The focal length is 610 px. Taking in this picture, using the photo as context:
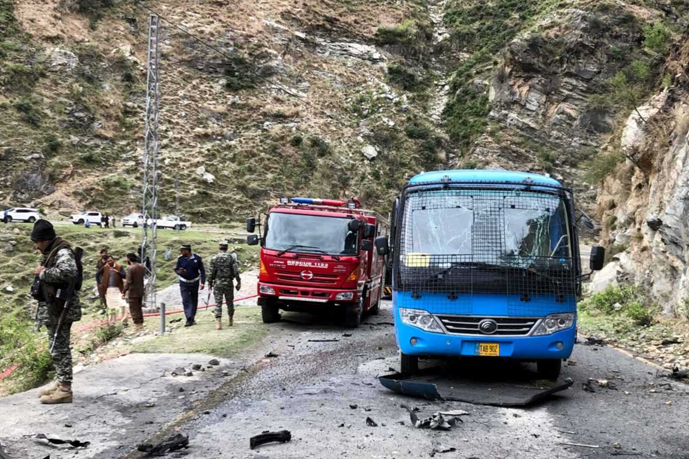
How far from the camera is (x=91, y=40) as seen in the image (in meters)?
55.7

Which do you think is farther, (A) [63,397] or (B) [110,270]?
(B) [110,270]

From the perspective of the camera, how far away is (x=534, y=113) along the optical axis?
56.8 meters

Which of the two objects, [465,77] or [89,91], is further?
[465,77]

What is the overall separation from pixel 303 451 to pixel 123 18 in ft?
206

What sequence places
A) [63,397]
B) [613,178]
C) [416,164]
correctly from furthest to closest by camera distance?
1. [416,164]
2. [613,178]
3. [63,397]

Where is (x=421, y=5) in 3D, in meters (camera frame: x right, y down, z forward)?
(9.86, -28.60, 77.98)

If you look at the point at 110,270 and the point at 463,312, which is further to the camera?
the point at 110,270

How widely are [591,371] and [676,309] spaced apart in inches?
242

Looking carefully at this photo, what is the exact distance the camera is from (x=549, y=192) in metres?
8.24

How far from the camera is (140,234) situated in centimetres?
3698

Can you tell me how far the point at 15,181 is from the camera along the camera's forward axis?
44.7 m

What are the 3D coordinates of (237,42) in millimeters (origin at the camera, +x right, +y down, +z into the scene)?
(-10744, -18747, 61224)

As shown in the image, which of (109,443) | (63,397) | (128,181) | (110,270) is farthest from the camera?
(128,181)

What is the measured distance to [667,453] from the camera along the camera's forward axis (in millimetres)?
5247

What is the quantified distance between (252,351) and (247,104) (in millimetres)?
48669

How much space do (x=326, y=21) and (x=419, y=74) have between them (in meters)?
11.8

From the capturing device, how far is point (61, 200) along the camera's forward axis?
4464 cm

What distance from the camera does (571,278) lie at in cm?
761

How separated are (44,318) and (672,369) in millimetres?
11061

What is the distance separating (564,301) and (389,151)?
51.0 metres

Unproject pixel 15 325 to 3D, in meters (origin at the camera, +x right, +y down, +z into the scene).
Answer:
(-8.23, 2.40, 15.14)

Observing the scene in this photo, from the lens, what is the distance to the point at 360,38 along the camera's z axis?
67919mm
